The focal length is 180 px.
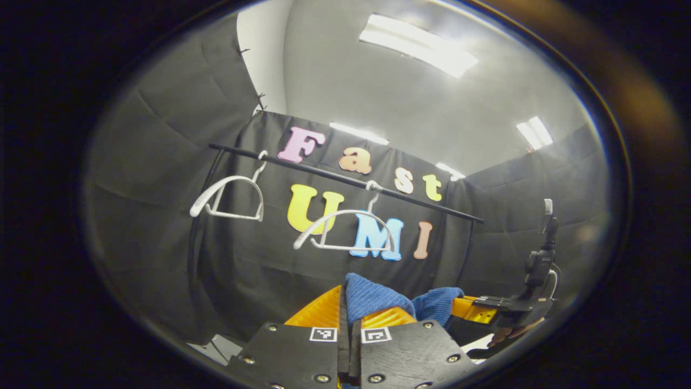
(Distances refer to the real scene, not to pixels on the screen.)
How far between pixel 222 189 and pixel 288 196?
0.770 meters

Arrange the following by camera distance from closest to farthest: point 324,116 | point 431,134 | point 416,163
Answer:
point 416,163, point 431,134, point 324,116

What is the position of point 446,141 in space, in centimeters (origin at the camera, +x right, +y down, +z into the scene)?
(160.0, -98.3, 228.3)

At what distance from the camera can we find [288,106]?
2657 millimetres

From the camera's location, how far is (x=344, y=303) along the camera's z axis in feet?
0.321

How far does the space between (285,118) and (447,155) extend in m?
2.650

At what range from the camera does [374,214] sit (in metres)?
1.087

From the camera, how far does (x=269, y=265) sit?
808 mm

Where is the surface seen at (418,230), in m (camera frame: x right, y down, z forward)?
(0.508, 0.274, 1.112)

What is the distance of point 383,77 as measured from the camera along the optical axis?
1.628 metres

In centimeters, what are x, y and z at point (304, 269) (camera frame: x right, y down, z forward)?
(-22.4, 45.4, 84.5)

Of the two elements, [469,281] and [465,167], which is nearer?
[469,281]

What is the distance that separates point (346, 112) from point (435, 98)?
1.433 metres

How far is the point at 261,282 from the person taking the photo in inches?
29.62

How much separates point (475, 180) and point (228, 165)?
2.033 meters

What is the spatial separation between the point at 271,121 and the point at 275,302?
142.4 cm

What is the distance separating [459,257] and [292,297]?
1158mm

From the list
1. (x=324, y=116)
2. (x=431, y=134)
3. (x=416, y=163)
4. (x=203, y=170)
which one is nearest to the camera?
(x=203, y=170)

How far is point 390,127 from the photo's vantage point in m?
2.525

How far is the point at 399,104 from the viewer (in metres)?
2.002

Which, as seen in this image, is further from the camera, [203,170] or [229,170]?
[229,170]

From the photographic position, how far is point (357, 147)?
1.295 meters

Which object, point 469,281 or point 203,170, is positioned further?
point 469,281
